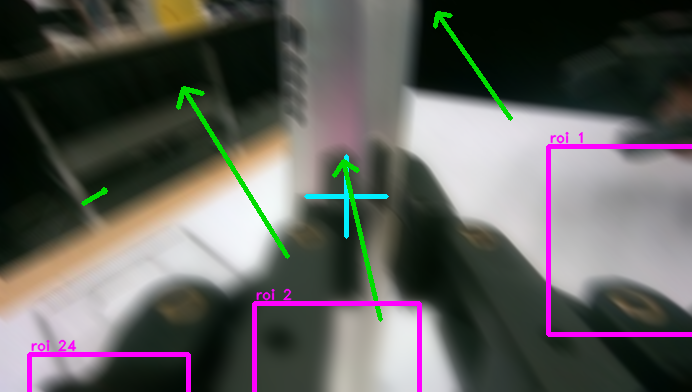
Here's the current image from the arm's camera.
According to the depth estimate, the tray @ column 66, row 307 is 31.0 cm from the camera.
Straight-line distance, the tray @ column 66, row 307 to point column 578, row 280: 43.8 cm.
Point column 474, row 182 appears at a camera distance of 41.7 cm.
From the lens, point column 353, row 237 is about 8.1 cm away.
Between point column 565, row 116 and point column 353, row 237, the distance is 58.2 cm.
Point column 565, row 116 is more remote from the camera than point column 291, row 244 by 46.8 cm.
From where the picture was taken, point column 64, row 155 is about 140.8 cm away.
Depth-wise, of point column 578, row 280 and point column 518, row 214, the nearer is point column 578, row 280.
